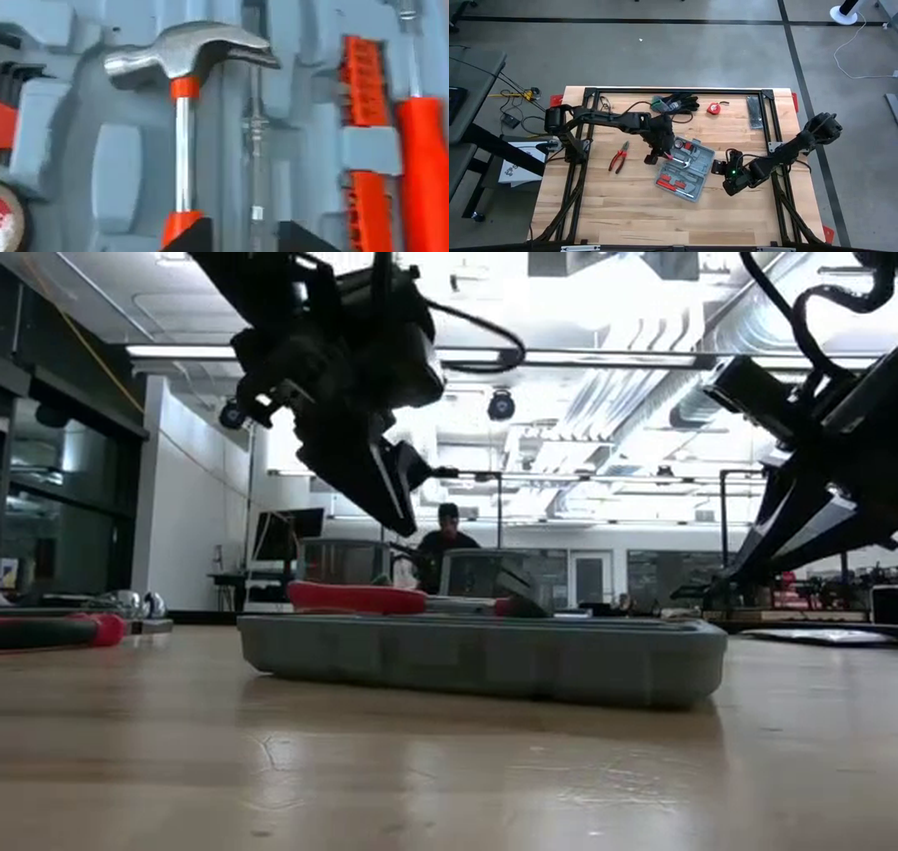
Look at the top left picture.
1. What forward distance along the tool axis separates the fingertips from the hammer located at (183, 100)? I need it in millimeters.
Looks like 73 mm.
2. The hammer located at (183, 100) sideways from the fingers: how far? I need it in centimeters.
From here, 2.3 cm left.
